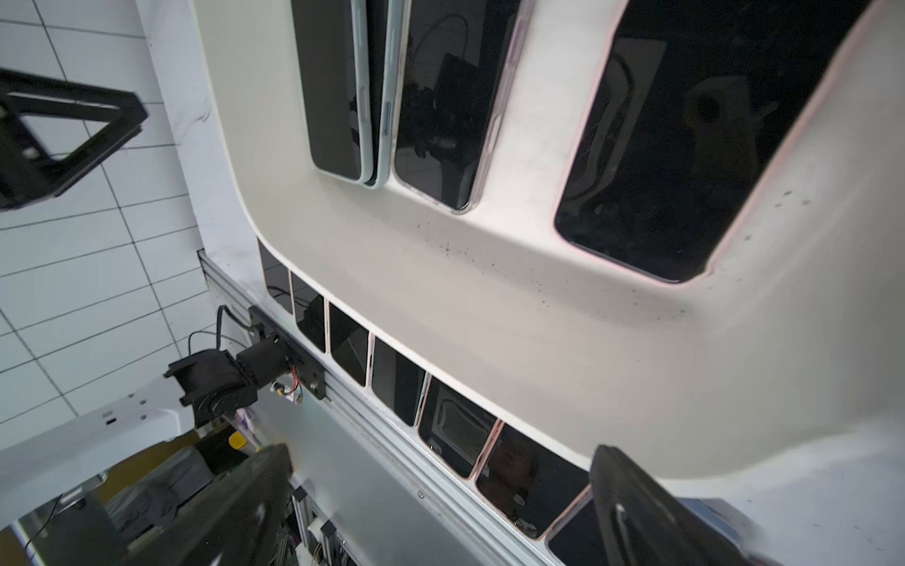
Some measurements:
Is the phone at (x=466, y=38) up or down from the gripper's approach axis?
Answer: It's up in the gripper's frame.
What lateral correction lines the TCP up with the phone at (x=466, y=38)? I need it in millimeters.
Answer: Best guess: 12 millimeters to the right.
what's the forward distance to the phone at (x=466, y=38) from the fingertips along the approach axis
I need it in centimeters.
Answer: About 15.1 centimeters.
